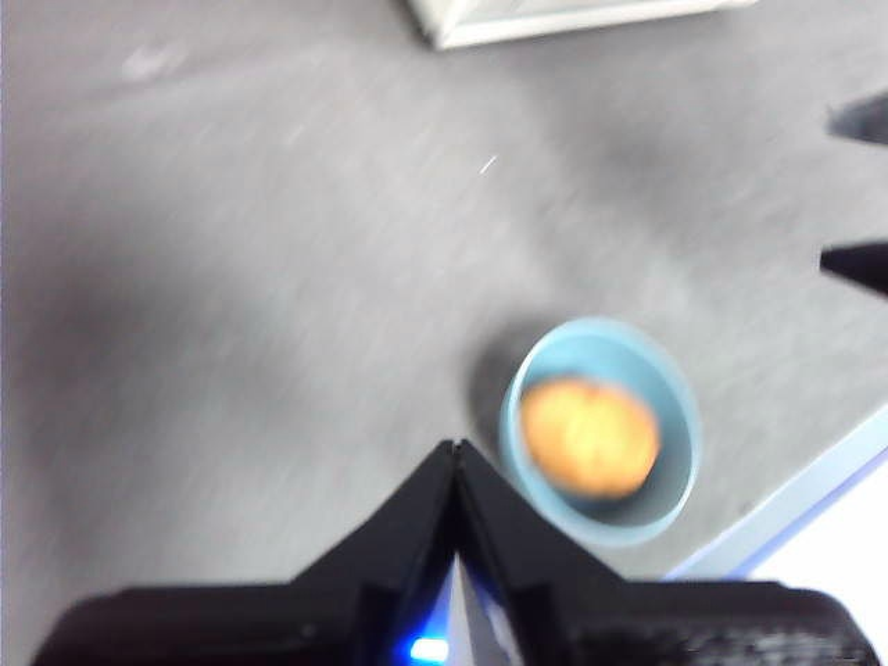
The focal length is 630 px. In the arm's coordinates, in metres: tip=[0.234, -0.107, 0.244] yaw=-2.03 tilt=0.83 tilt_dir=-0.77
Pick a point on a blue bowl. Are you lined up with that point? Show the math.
Blue bowl: pixel (600, 350)
Where the gripper would land if lowered vertically: (314, 569)
Error right in the image ≈ 0.157 m
Error up in the image ≈ 0.125 m
Image right, in the arm's axes = (cos(yaw), sin(yaw)) = (cos(-2.03), sin(-2.03)) = (-0.443, -0.896)
Image up, in the arm's axes = (-sin(yaw), cos(yaw)) = (0.896, -0.443)
Move = error right × image right + error up × image up = 0.157 × (-0.443, -0.896) + 0.125 × (0.896, -0.443) = (0.042, -0.196) m
Target = tip + move = (0.234, -0.107) + (0.042, -0.196) = (0.276, -0.303) m
Length of the move = √(0.042² + (-0.196)²) = 0.200 m
Lined up (within 0.02 m)? 0.200 ≥ 0.02, so no
